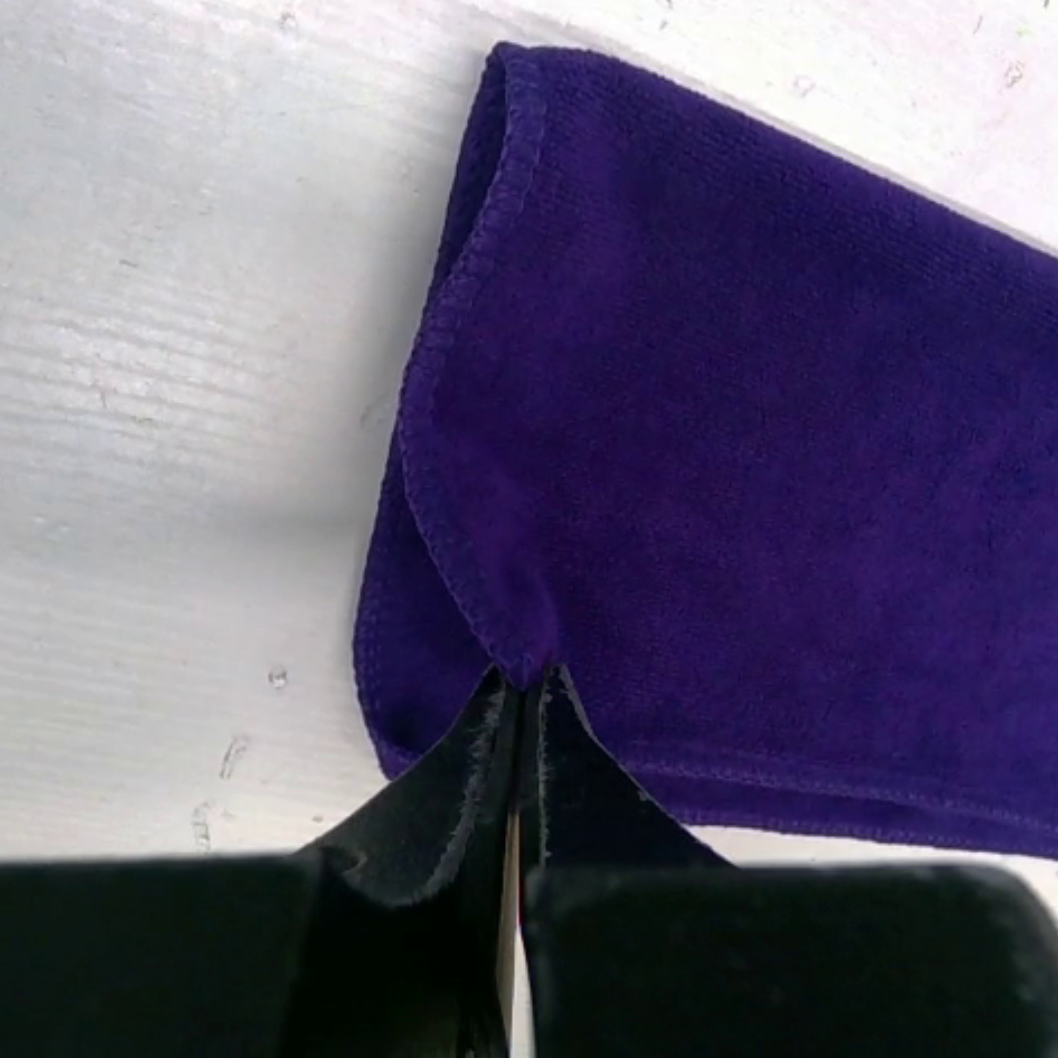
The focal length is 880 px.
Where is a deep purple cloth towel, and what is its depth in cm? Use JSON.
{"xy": [882, 520], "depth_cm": 19.5}
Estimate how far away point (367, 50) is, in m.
0.143
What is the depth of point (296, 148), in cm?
14.7
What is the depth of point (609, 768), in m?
0.097
